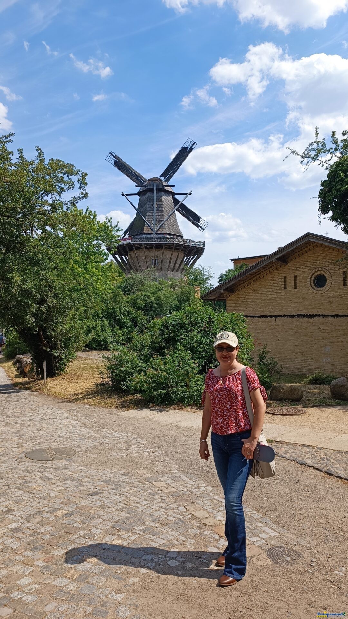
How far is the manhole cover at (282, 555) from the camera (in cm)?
406.2
